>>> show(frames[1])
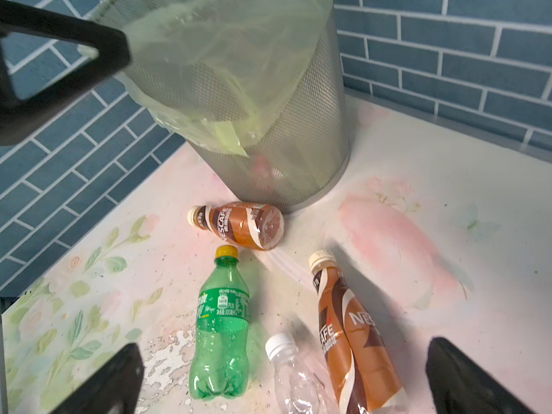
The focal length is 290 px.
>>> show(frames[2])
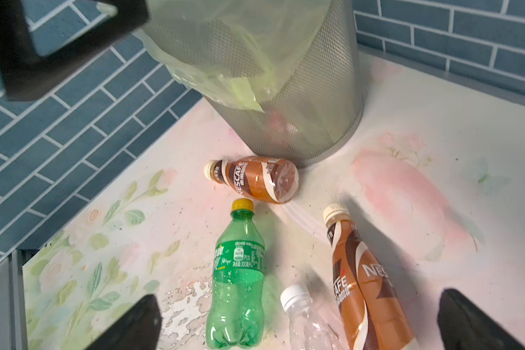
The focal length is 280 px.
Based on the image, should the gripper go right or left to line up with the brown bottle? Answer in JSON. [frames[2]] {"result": "right"}
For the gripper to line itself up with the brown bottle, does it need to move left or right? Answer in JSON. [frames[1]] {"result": "right"}
